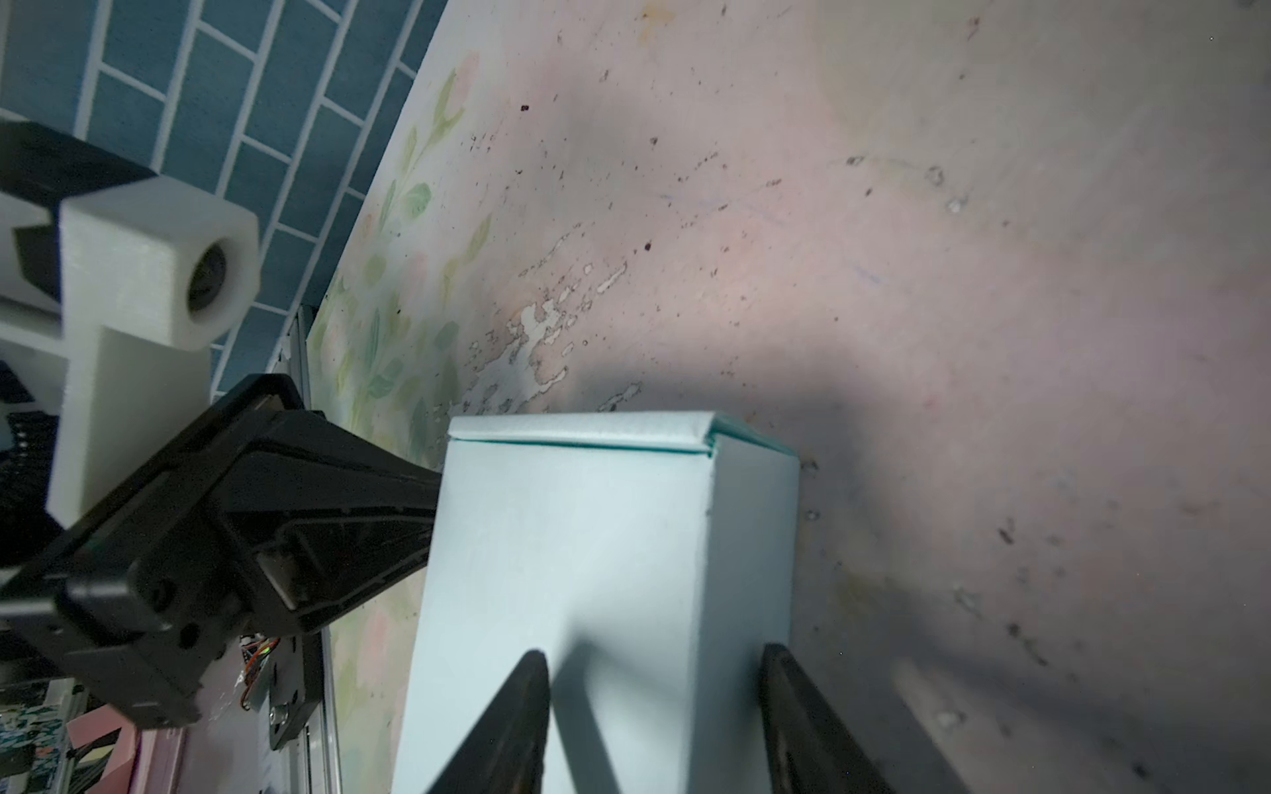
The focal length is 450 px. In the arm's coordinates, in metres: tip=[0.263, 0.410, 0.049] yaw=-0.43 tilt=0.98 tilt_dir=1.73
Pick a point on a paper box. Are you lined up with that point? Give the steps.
Paper box: pixel (615, 533)
Where the gripper would land if lowered straight down: (641, 671)
Gap right in the picture ≈ 0.004 m
Gap up in the picture ≈ 0.026 m
Picture right, in the arm's axes = (cos(yaw), sin(yaw)) = (cos(-0.43), sin(-0.43)) = (0.909, -0.417)
Picture up, in the arm's axes = (-sin(yaw), cos(yaw)) = (0.417, 0.909)
Move = gap right × picture right + gap up × picture up = 0.004 × (0.909, -0.417) + 0.026 × (0.417, 0.909) = (0.014, 0.022) m
Goal = tip + move = (0.263, 0.410) + (0.014, 0.022) = (0.277, 0.432) m
Length of the move = √(0.014² + 0.022²) = 0.026 m
Lined up (within 0.02 m)? 0.026 ≥ 0.02, so no
